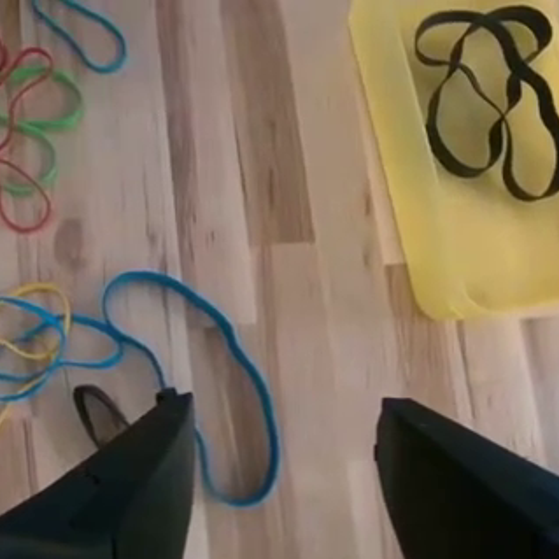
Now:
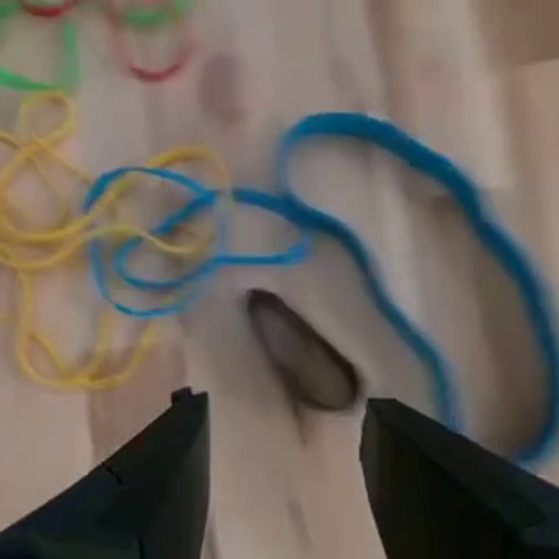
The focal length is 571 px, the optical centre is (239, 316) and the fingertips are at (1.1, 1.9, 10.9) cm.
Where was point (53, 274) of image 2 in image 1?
out of view
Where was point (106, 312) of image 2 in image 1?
out of view
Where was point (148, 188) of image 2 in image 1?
[12, 312]
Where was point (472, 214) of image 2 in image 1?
[229, 340]
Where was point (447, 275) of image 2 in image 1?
[210, 381]
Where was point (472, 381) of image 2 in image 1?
[222, 452]
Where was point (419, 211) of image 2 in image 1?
[196, 336]
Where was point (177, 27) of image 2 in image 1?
[43, 197]
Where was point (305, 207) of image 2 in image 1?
[121, 330]
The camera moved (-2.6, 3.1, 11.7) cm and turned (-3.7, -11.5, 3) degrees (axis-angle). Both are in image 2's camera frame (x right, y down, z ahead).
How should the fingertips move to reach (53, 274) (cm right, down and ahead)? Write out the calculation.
In image 1: out of view, so can't triangulate
Depth by eye ≈ 22.5 cm
Right of the camera = (x − centre x) × depth ÷ focal length = (53 − 239) × 22.5 ÷ 571 = -7.3 cm
Down from the camera = (y − centre y) × depth ÷ focal length = (274 − 316) × 22.5 ÷ 571 = -1.7 cm
From the fingertips = (right, down, depth) − fingertips = (-7.3, -1.7, 22.5) − (1.1, 1.9, 10.9) = (-8.4, -3.6, 11.6) cm
Between the fingers? no
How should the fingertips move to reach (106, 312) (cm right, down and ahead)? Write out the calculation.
In image 1: out of view, so can't triangulate
Depth by eye ≈ 22.2 cm
Right of the camera = (x − centre x) × depth ÷ focal length = (106 − 239) × 22.2 ÷ 571 = -5.2 cm
Down from the camera = (y − centre y) × depth ÷ focal length = (312 − 316) × 22.2 ÷ 571 = -0.2 cm
From the fingertips = (right, down, depth) − fingertips = (-5.2, -0.2, 22.2) − (1.1, 1.9, 10.9) = (-6.3, -2.1, 11.3) cm
Between the fingers? no
